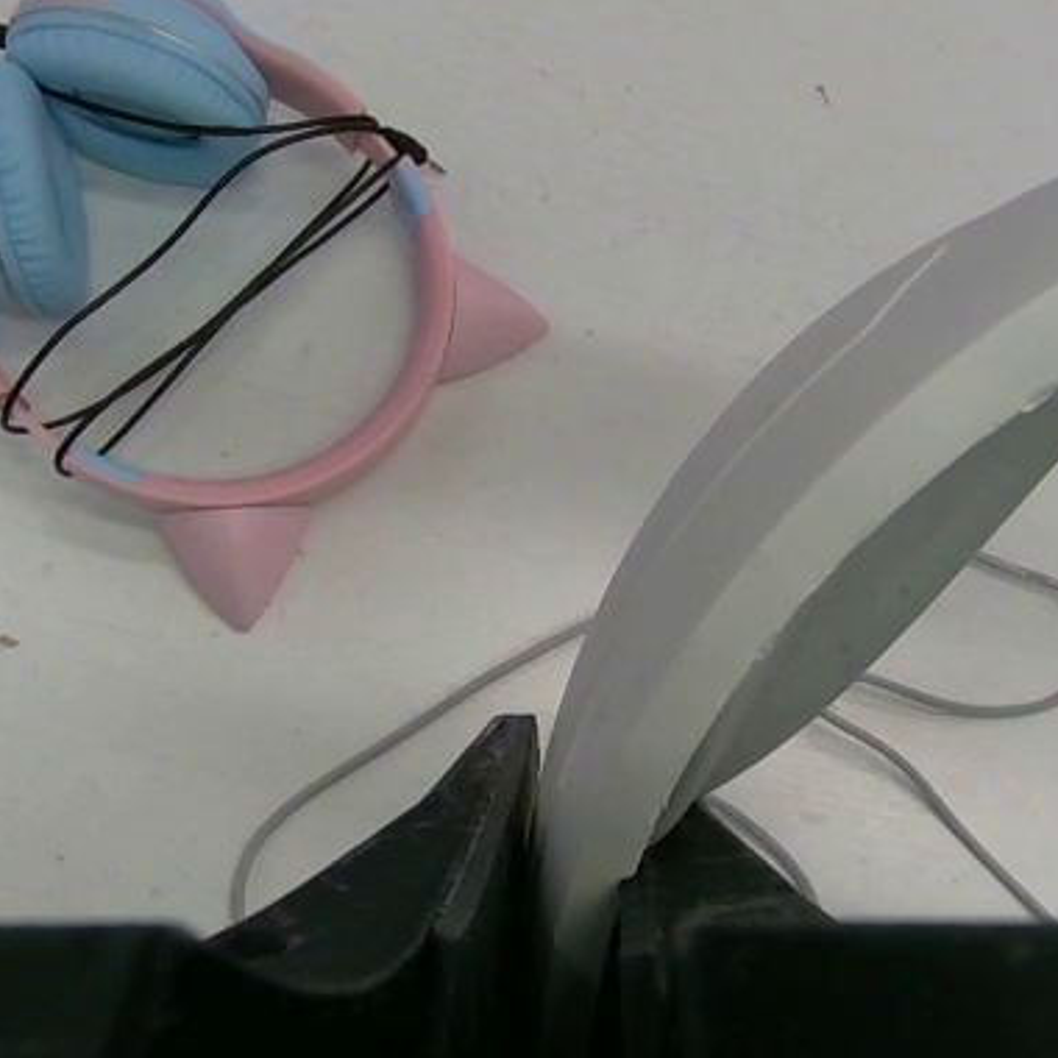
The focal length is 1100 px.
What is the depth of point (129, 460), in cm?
40.8
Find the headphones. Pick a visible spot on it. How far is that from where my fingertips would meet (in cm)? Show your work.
Where the fingertips would meet: pixel (583, 749), depth ≈ 14.9 cm
Headphones: pixel (132, 70), depth ≈ 36.9 cm
Ahead = object depth - fingertip depth = 36.9 - 14.9 = 22.0 cm
Right of the fingertips ≈ -16.2 cm
Down from the fingertips ≈ -20.6 cm
Straight-line distance = √(ahead² + right² + down²) = √(22.0² + (-16.2)² + (-20.6)²) = 34.2 cm
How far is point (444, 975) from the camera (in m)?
0.073
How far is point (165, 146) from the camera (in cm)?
40.1
